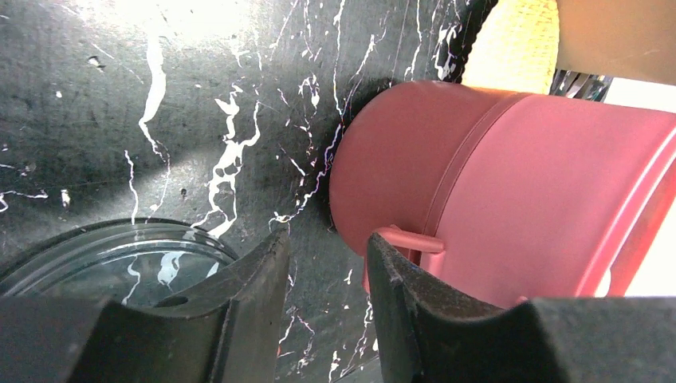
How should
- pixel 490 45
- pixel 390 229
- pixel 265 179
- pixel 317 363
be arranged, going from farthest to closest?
pixel 317 363 → pixel 490 45 → pixel 265 179 → pixel 390 229

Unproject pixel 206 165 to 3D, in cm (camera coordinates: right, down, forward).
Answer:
(-6.8, -1.6, 18.6)

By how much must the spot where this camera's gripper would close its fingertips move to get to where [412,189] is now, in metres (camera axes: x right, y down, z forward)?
(0.045, -0.020, 0.032)

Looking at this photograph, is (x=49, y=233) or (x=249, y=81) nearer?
(x=49, y=233)

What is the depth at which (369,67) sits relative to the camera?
0.236 m

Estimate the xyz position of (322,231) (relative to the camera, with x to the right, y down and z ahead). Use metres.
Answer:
(-0.007, 0.028, 0.264)

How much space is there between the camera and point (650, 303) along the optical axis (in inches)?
1.33

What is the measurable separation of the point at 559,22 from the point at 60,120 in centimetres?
42.4

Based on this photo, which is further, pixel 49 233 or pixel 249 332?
pixel 49 233

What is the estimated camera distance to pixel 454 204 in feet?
0.530

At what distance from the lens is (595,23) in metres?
0.322

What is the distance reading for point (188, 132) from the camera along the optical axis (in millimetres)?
174

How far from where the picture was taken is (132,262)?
178mm

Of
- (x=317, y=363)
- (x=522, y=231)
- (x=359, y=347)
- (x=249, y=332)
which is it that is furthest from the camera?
(x=359, y=347)

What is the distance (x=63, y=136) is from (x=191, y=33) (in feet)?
0.233

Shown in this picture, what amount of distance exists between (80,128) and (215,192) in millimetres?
71

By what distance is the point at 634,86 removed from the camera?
2.007ft

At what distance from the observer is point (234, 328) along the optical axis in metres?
0.064

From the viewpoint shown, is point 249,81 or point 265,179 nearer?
point 249,81

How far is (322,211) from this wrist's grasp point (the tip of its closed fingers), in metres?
0.107

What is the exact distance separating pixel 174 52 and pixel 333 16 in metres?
0.096

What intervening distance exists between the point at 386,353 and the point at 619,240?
0.098 meters

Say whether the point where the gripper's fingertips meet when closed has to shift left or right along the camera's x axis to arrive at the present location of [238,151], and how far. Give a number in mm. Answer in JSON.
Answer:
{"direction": "left", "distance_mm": 50}

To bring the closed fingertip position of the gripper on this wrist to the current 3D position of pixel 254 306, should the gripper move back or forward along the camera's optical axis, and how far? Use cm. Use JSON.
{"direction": "back", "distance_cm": 6.9}

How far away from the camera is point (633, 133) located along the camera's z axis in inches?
5.32

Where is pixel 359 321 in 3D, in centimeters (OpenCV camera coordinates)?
(2.8, 12.7, 34.8)

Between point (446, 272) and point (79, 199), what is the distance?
0.172 metres
